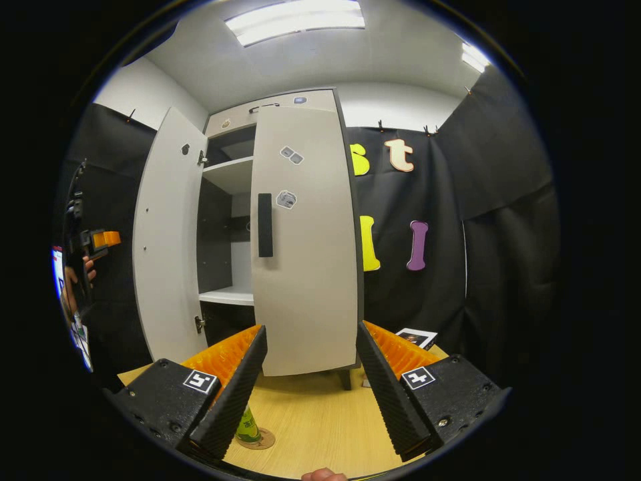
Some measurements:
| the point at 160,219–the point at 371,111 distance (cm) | 152.7 |
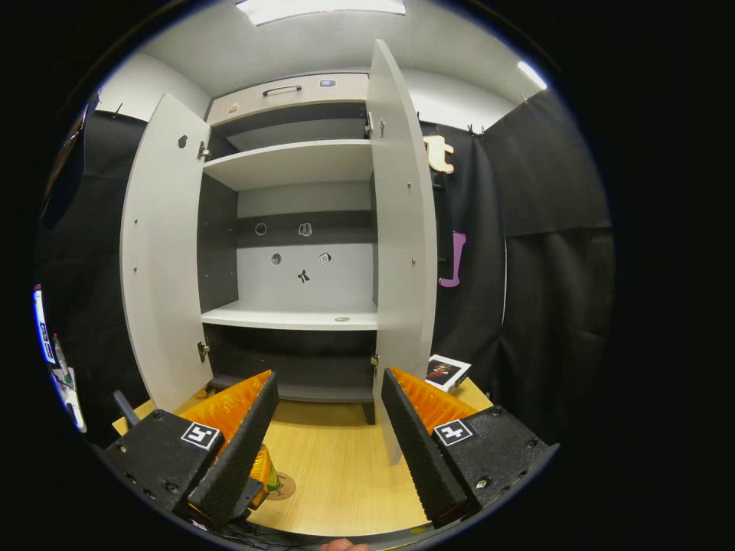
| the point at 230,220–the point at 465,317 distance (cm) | 117.7 |
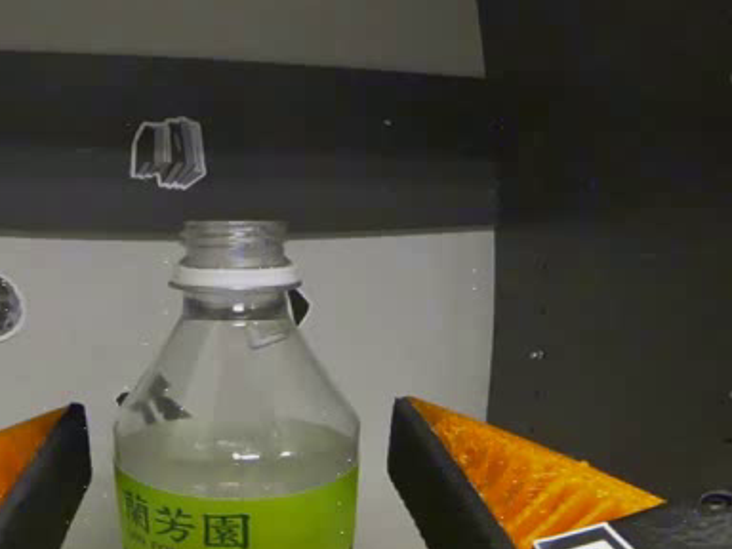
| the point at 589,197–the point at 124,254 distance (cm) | 25.5 |
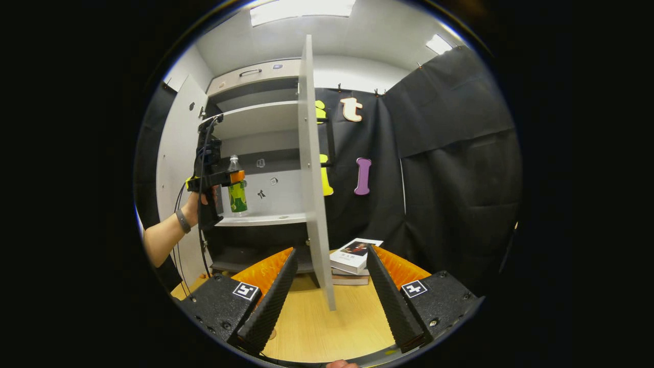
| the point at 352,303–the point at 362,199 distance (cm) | 86.0 |
